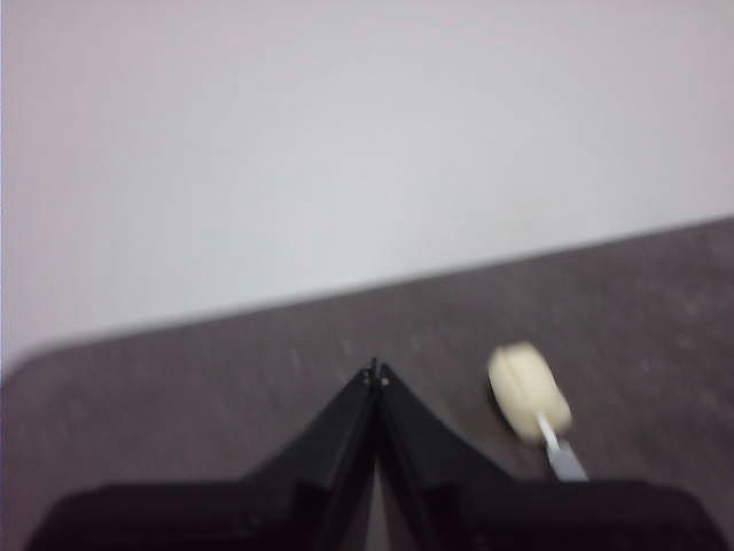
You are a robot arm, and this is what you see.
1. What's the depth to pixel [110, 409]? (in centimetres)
Approximately 57.5 centimetres
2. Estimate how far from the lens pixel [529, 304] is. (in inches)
Approximately 27.5 inches
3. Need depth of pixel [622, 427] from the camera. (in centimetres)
Approximately 45.1 centimetres
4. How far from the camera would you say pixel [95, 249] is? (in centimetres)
Approximately 72.5 centimetres
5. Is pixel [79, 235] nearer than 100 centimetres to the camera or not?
Yes
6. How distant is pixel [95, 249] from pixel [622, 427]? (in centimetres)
Approximately 68.0 centimetres
